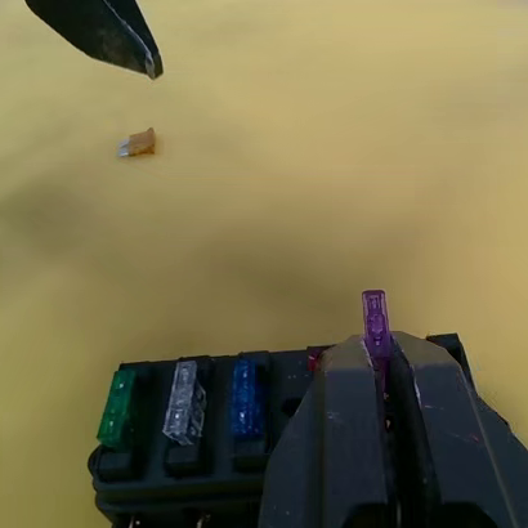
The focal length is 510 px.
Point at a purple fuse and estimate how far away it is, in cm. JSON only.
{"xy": [374, 325], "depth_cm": 9.7}
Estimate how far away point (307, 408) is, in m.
0.071
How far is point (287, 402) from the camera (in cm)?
13.4
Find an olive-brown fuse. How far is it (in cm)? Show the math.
Position in the image: (137, 143)
Edges: (120, 146), (155, 140)
Size in the image = sqrt((155 - 120)^2 + (146 - 140)^2) = 36 px
True size ≈ 1.9 cm
Depth = focal length * true size / size in the image = 510 * 1.9 / 36 = 26.9 cm
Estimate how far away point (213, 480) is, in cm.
12.1
